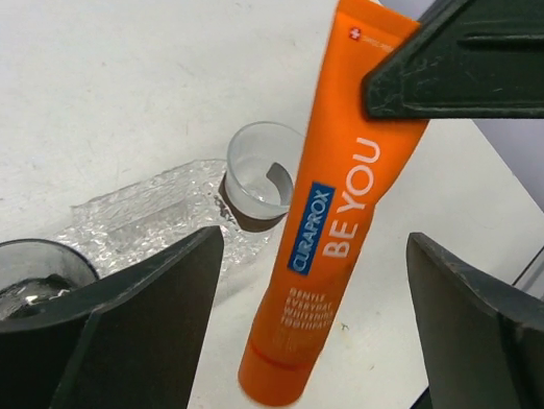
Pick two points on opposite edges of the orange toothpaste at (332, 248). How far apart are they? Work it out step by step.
Physical size ≈ 14.1 cm
Edge pixels: (290, 403), (396, 14)
Size in the image = sqrt((396 - 290)^2 + (403 - 14)^2) = 403 px
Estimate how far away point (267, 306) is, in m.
0.145
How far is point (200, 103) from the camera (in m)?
0.469
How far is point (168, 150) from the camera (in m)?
0.427
